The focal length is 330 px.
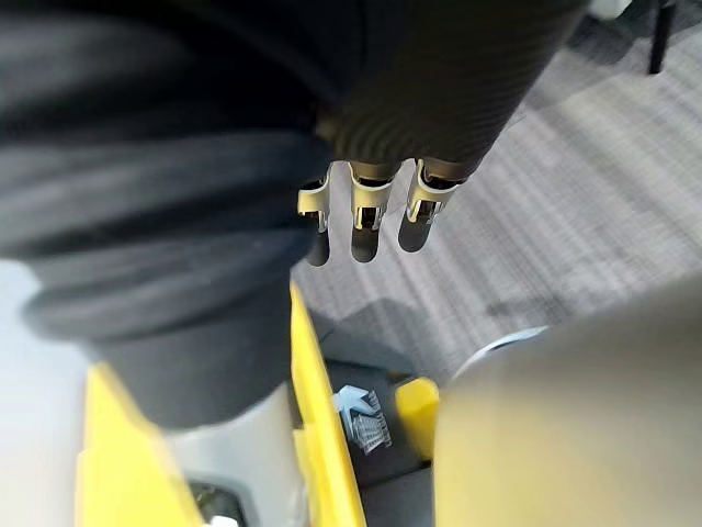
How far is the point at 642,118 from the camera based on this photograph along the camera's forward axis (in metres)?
0.497

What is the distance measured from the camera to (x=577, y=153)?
0.534m

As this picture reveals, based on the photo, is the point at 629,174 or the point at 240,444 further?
the point at 629,174

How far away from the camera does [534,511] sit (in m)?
0.103

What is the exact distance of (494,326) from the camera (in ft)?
1.758

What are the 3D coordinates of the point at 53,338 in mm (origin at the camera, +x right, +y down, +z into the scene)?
(-46, 10, 52)

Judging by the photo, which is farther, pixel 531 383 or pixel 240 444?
pixel 531 383

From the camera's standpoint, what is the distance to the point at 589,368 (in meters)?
0.106

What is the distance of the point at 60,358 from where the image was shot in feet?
1.470

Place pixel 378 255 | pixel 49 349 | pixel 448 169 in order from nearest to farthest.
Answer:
pixel 448 169 < pixel 49 349 < pixel 378 255

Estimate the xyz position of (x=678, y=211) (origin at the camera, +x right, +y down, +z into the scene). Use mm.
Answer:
(460, -91, 445)

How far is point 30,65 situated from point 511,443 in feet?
0.468

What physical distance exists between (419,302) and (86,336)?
0.593 meters

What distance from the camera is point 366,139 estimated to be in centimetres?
6.9

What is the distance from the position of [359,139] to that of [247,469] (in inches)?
2.82

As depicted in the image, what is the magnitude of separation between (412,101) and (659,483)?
10.4 cm

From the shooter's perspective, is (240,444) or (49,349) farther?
(49,349)

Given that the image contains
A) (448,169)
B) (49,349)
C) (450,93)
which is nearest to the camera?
(450,93)

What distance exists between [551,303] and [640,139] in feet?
0.917

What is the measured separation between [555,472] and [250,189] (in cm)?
12.5

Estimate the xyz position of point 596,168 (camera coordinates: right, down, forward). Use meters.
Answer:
(0.396, -0.171, 0.514)

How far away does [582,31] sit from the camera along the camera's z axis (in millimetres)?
577

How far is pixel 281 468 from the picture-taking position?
0.073 metres
